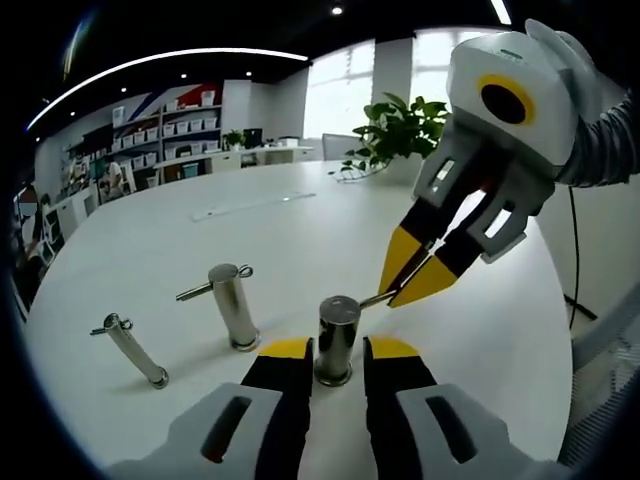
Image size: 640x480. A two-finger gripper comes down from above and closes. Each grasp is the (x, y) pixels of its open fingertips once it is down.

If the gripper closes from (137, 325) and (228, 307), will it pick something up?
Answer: No

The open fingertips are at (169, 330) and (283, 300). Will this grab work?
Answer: Yes

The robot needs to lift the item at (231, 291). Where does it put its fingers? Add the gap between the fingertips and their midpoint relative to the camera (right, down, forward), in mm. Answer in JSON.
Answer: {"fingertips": [[174, 322], [276, 299]], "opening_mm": 75, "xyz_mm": [-71, 44, 120]}

